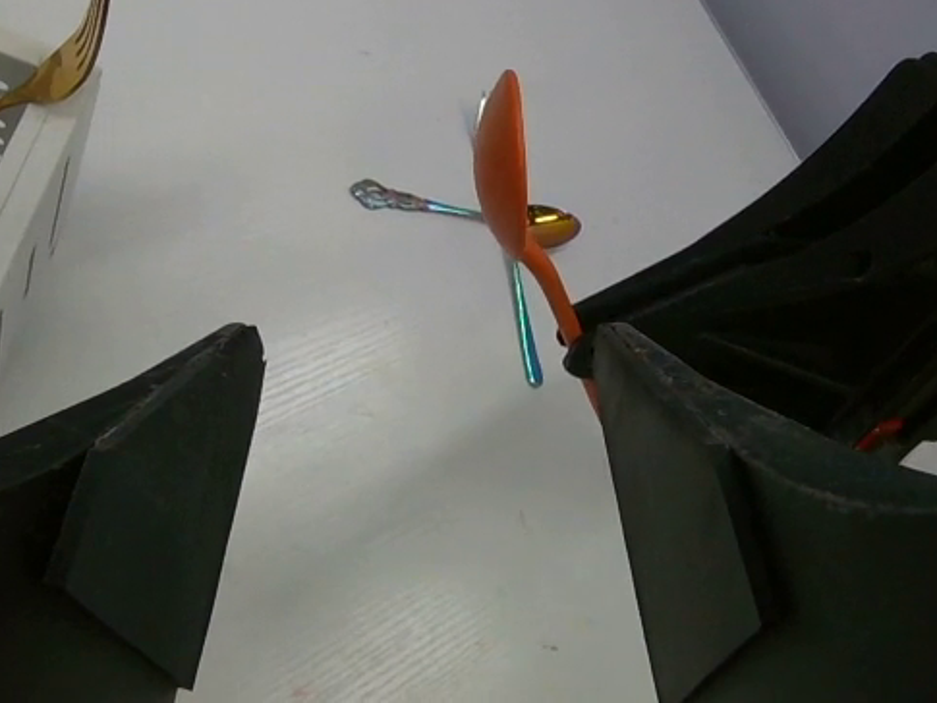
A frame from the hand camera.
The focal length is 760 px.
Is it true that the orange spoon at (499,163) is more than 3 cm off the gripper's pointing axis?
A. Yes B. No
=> B. No
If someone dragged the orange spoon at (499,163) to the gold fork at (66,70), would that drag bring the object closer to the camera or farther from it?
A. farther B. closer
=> A. farther
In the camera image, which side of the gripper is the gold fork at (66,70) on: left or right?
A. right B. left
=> B. left
